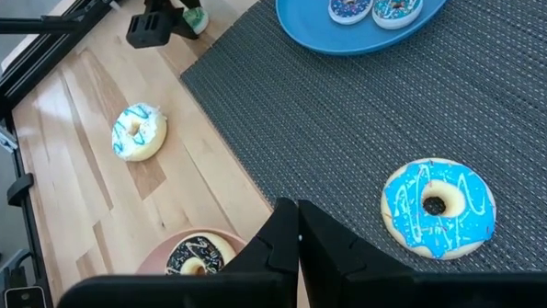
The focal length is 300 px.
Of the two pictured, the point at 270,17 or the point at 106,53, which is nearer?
the point at 270,17

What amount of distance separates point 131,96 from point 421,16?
0.41 metres

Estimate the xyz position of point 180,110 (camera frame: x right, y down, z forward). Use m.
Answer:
(-0.131, -0.061, 0.421)

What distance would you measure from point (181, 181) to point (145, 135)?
0.08m

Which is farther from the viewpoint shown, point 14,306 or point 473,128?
point 14,306

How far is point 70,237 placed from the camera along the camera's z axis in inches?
16.51

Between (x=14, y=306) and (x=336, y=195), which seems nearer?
(x=336, y=195)

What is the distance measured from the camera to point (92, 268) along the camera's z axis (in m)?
0.39

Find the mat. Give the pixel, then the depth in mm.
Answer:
(438, 208), 257 mm

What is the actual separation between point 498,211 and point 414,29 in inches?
7.13

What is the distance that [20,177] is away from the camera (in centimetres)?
50.2

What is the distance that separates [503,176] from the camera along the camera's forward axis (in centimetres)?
25.5

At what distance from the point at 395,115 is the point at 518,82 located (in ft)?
0.34

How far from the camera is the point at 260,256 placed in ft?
0.21

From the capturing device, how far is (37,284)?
15.73 inches

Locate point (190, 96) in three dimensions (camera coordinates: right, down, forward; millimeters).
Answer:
(-117, -82, 425)

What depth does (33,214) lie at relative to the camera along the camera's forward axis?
47.0 cm

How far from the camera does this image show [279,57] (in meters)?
0.39
